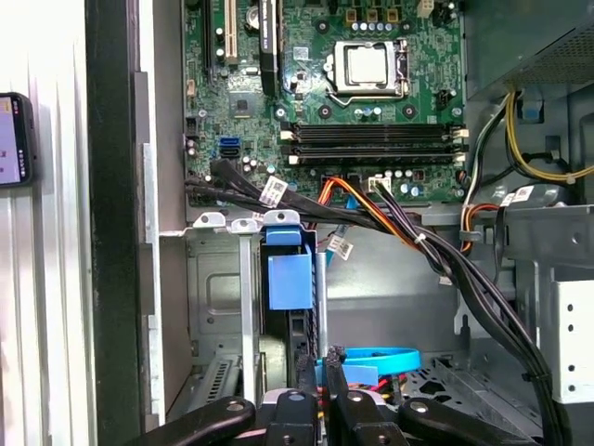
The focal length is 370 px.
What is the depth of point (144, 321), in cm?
16.1
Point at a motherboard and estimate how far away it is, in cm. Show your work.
Location: (308, 92)
Edges: (186, 101), (462, 101)
Size in pixels = 462 - 186 = 276 px
Real size: about 24.3 cm
Distance = focal length * real size / size in pixels = 370 * 24.3 / 276 = 32.6 cm
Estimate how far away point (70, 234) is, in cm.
32.2
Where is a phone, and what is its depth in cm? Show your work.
Location: (17, 129)
Edges: (18, 94), (18, 186)
Size in pixels = 186 - 94 = 92 px
Real size: about 7.8 cm
Distance = focal length * real size / size in pixels = 370 * 7.8 / 92 = 31.4 cm
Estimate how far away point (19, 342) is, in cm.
32.1
